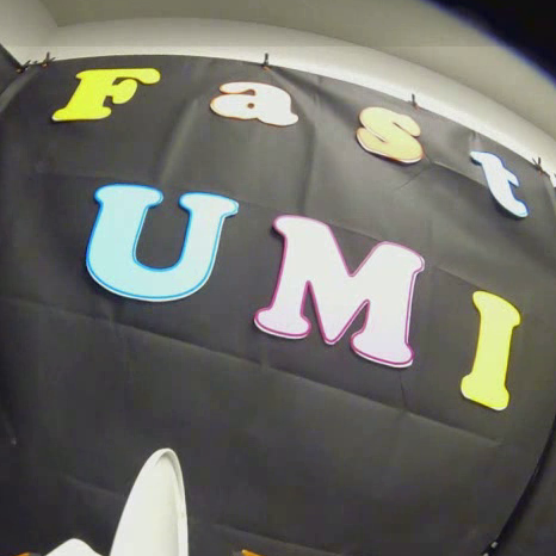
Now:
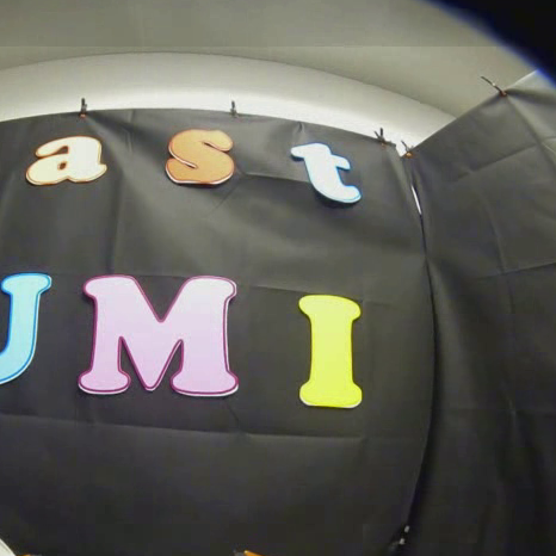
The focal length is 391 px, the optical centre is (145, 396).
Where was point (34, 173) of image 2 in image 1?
[219, 105]
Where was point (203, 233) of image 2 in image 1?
[392, 204]
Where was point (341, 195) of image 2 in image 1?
[513, 207]
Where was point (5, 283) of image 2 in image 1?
[185, 198]
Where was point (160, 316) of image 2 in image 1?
[351, 270]
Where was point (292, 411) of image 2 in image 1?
[451, 399]
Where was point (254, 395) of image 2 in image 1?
[423, 374]
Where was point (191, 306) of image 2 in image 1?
[382, 268]
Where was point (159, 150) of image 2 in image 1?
[349, 117]
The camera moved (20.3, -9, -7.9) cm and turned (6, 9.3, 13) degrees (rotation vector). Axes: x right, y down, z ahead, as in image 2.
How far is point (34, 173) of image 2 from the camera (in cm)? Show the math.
In image 1: (219, 105)
Lens distortion: too large to triangulate
Estimated depth ~ 94.9 cm
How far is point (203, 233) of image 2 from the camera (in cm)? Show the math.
In image 1: (392, 204)
Lens distortion: too large to triangulate
Estimated depth ~ 89.1 cm
